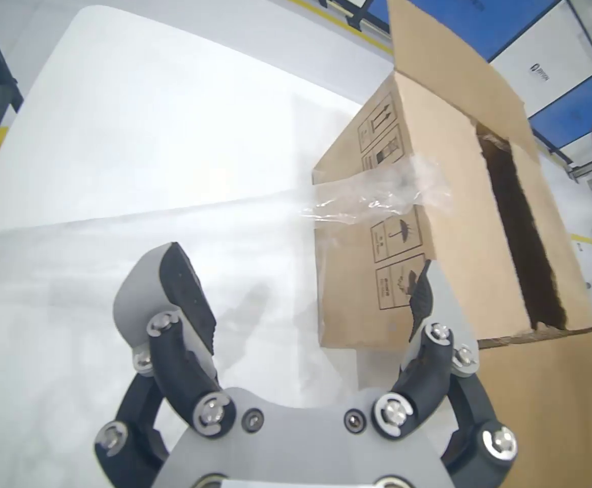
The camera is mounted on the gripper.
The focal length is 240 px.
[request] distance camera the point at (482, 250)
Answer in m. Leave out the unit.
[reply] 0.176
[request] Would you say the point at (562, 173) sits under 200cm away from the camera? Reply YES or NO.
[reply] NO.
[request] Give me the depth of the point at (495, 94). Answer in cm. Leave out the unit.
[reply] 30.4
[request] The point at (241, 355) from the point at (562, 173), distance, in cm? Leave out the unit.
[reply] 540.2
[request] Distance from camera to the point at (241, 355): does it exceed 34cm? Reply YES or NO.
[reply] NO.
